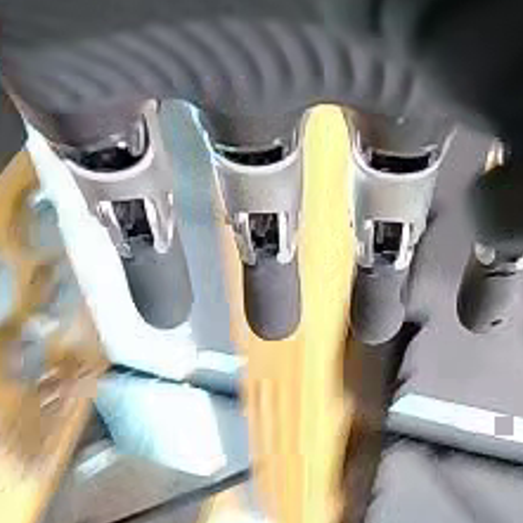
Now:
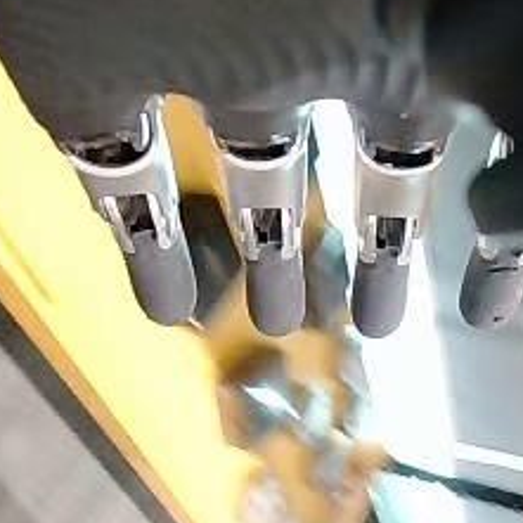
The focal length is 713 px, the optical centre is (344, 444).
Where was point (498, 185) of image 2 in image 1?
on the gripper
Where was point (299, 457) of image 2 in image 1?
out of view
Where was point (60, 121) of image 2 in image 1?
on the gripper
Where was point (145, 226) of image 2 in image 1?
on the gripper
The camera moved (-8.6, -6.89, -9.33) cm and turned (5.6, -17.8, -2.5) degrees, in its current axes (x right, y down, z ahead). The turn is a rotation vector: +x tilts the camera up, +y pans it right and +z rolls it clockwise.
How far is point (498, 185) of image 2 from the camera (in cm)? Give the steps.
Same point in image 1: it moves with the camera, so can't triangulate
Depth: about 6.6 cm
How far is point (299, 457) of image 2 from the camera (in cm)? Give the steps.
Same point in image 1: out of view, so can't triangulate
Depth: about 108.6 cm
